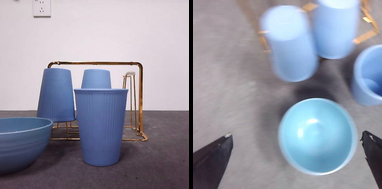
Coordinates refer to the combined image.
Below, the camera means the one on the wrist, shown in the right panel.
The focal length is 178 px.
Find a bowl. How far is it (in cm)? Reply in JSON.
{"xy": [317, 135], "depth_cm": 30.8}
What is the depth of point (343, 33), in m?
0.256
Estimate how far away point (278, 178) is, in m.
0.310
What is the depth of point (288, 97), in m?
0.356
